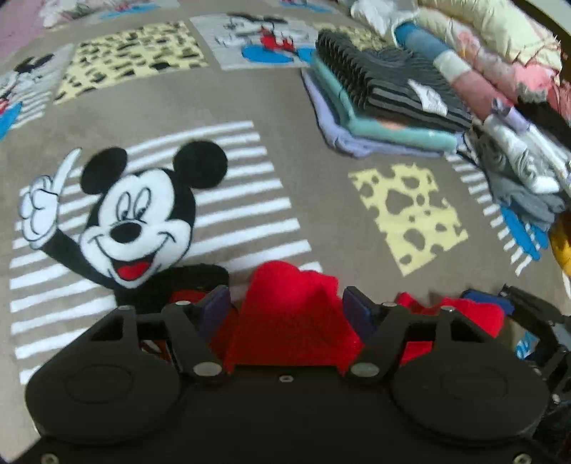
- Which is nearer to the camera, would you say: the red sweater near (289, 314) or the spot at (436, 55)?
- the red sweater near (289, 314)
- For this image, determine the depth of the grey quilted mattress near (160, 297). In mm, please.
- not in frame
